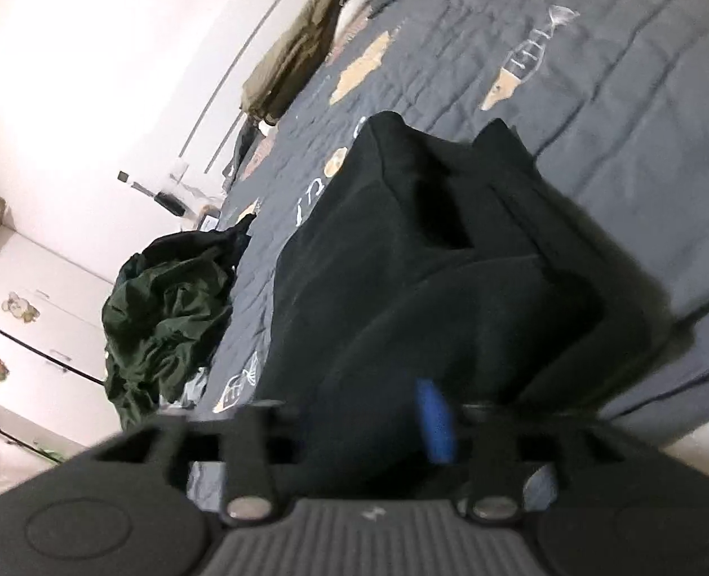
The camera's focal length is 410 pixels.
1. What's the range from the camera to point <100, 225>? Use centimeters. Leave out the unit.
227.3
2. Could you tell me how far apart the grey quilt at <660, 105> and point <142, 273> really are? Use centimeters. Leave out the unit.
88.0
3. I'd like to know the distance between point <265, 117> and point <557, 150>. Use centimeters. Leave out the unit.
151.7
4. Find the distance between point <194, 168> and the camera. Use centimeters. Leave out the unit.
203.8
